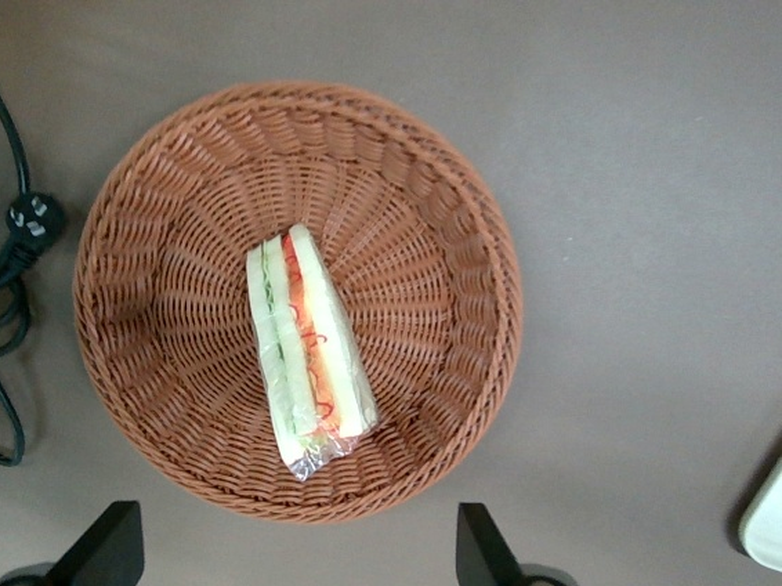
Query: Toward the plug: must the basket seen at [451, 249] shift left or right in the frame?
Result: left
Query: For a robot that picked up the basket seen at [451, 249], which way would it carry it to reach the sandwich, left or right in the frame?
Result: left
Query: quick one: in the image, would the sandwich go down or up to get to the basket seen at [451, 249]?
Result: up
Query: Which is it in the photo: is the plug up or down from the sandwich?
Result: up
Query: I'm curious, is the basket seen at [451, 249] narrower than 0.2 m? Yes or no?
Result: No
